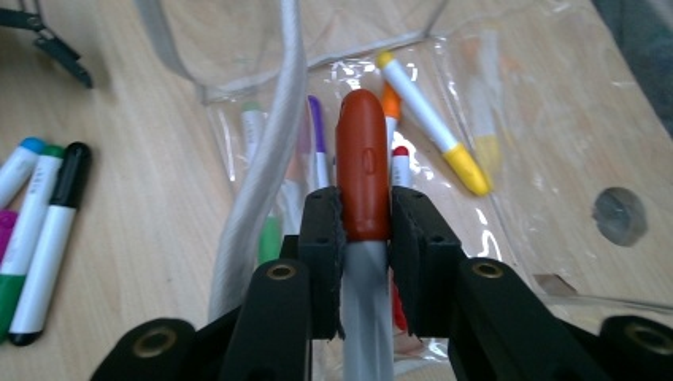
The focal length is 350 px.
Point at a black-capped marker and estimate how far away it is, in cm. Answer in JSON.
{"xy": [26, 327], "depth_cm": 21.5}
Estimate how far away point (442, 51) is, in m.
0.303
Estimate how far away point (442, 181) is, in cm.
28.0
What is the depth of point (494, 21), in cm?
31.6
